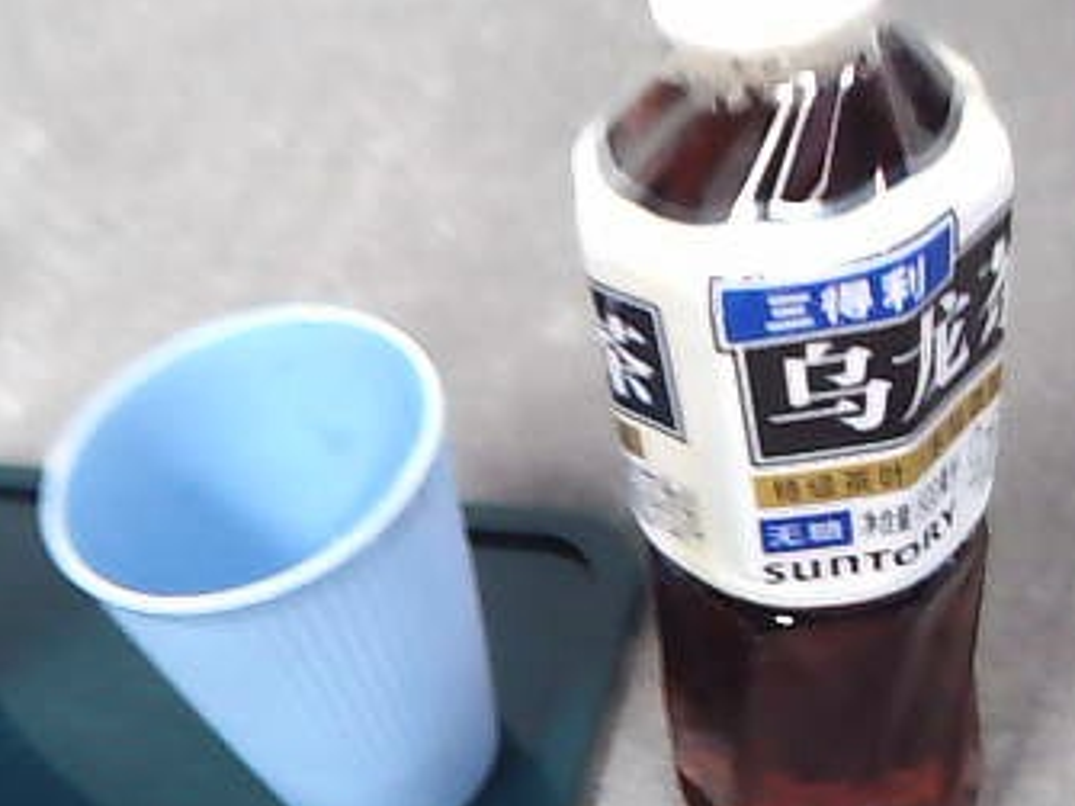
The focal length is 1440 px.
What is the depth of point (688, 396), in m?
0.210
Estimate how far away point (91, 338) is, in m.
0.510
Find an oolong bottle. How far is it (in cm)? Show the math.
Position in the image: (797, 341)
Opposite edges: (609, 380), (1010, 306)
Apparent span = sqrt((1010 - 609)^2 + (380 - 306)^2) = 408 px
Physical span ≈ 5.8 cm
Distance = focal length * physical span / apparent span = 1440 * 5.8 / 408 = 20.5 cm
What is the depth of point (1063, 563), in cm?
34.6
